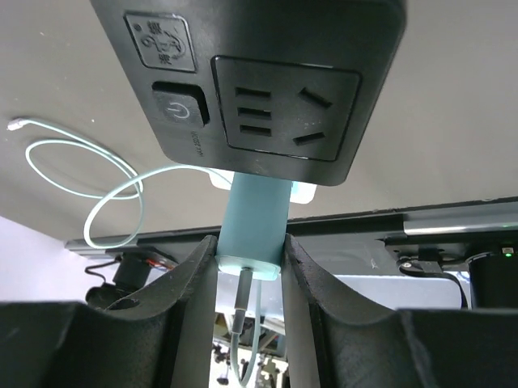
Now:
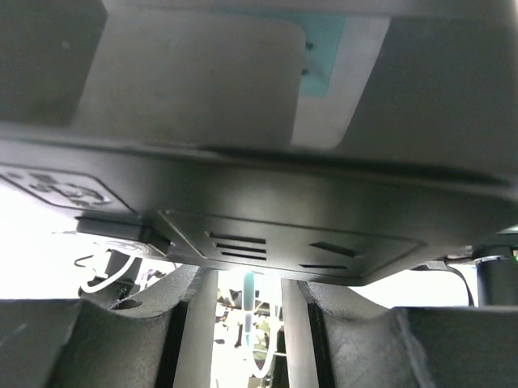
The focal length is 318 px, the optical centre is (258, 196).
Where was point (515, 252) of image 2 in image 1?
[503, 250]
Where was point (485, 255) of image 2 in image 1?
[476, 253]
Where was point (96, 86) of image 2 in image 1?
out of view
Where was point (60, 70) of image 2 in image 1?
out of view
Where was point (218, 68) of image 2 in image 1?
out of view
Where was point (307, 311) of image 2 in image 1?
on the gripper
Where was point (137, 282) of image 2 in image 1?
hidden
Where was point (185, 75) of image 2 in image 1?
out of view
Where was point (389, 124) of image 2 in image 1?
out of view
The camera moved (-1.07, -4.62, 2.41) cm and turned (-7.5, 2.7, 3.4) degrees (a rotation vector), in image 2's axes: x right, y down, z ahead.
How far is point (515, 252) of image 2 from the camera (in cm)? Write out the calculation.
Same point in image 1: (503, 250)
Lens distortion: small
Without the rotation = (503, 250) rotated by (7.5, -2.7, -3.4) degrees = (479, 193)
Disparity in y = 193 - 252 = -59 px
Pixels from centre = 193 - 196 = -3 px
Depth = (focal length × move down - pixels from centre × move ahead) / disparity = (318 × (-4.62) - (-3) × 2.41) / (-59) = (-1469.16 - (-7.23)) / (-59) = -1461.93 / (-59) = 24.8 cm
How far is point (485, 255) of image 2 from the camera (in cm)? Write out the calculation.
Same point in image 1: (476, 253)
Lens distortion: small
Without the rotation = (476, 253) rotated by (7.5, -2.7, -3.4) degrees = (454, 198)
Disparity in y = 198 - 255 = -57 px
Pixels from centre = 198 - 196 = 2 px
Depth = (focal length × move down - pixels from centre × move ahead) / disparity = (318 × (-4.62) - 2 × 2.41) / (-57) = (-1469.16 - 4.82) / (-57) = -1473.98 / (-57) = 25.9 cm
